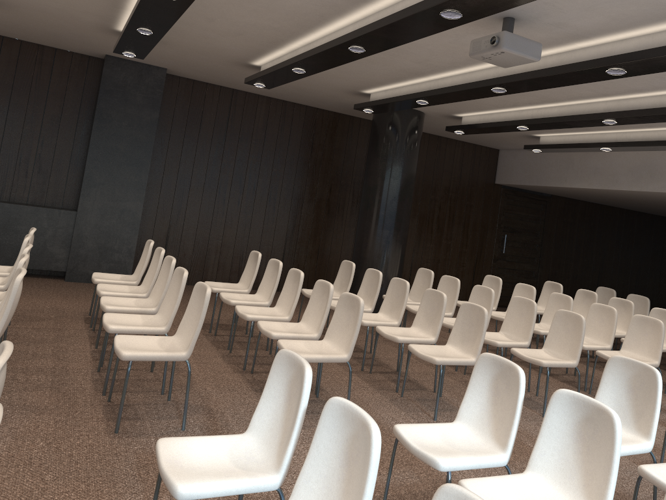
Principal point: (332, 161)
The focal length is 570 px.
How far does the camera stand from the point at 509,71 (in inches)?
214

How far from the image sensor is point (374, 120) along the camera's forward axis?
873 centimetres

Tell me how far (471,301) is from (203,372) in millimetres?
3328

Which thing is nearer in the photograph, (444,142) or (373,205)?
(373,205)

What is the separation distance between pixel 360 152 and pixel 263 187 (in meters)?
1.91

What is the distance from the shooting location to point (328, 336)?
4.63 meters

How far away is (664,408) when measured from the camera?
592 cm

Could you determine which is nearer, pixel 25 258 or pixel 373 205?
pixel 25 258

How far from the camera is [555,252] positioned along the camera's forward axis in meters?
12.2

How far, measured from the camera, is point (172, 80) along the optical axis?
28.6ft

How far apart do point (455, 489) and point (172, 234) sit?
303 inches

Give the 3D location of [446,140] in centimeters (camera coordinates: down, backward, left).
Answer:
(-41, -1096, -218)

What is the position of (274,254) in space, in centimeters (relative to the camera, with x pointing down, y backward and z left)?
(153, -944, 96)

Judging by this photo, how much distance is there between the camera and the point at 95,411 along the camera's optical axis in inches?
149

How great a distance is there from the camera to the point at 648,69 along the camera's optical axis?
4.25m

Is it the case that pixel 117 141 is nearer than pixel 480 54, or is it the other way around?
pixel 480 54

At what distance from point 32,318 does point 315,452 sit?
4.68 m

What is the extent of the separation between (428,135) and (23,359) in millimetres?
7847

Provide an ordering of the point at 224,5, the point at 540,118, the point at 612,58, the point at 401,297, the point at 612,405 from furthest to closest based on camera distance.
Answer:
the point at 540,118 → the point at 401,297 → the point at 224,5 → the point at 612,58 → the point at 612,405

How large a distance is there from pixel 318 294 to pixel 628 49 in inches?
127

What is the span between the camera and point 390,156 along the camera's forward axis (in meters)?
8.43

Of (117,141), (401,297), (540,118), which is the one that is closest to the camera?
(401,297)

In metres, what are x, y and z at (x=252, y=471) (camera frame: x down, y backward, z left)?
(1.26, -2.33, 0.33)
